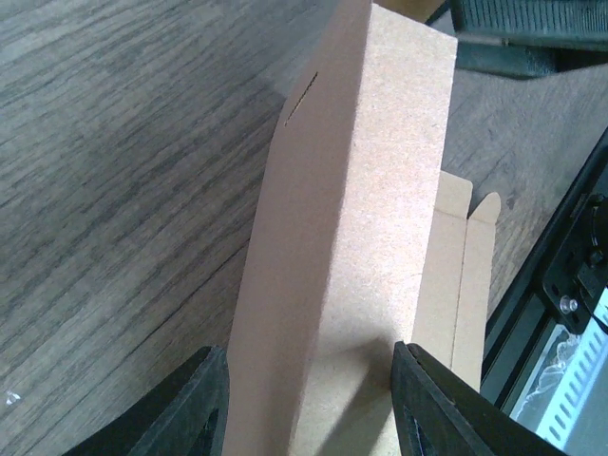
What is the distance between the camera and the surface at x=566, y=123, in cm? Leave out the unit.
35.5
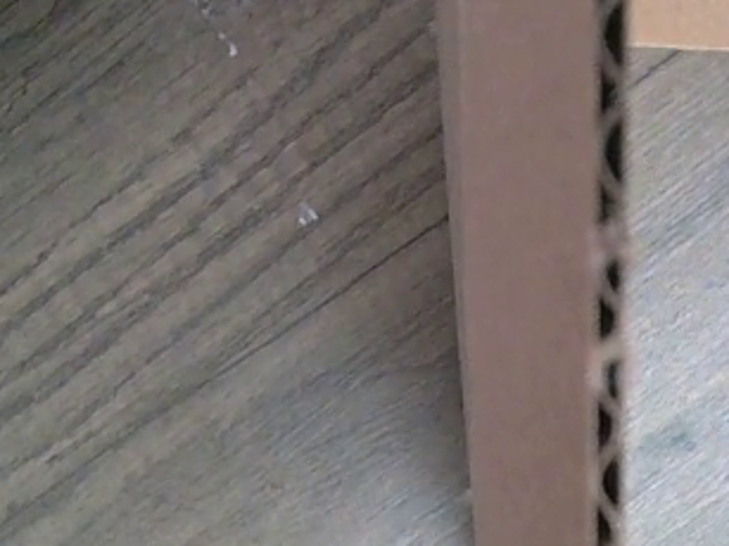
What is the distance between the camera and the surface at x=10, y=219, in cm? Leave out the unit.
26.1
